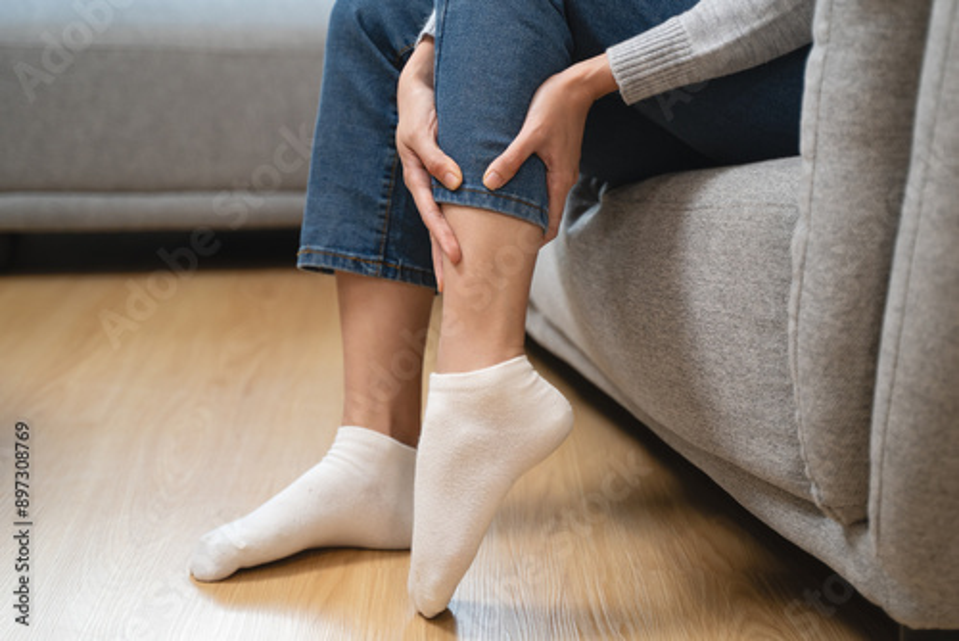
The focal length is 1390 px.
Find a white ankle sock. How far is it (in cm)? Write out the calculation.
Position in the image: (474, 465)
Edge pixels: (413, 601), (524, 357)
Span in the image = sqrt((524 - 413)**2 + (601 - 357)**2) = 268 px
Physical span ~ 22.0 cm
Distance = focal length * physical span / span in the image = 1390 * 22.0 / 268 = 114.1 cm
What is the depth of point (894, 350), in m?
0.92
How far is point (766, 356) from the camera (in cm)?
106.4
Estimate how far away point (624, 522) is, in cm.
136.5
